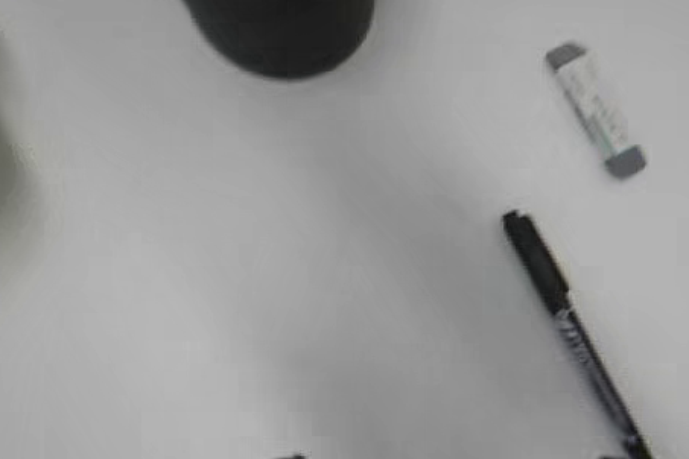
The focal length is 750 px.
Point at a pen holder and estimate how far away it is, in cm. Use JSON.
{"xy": [283, 26], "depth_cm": 26.1}
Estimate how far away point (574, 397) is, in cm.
32.8
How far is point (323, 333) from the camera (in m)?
0.31
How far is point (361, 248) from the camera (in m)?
0.32
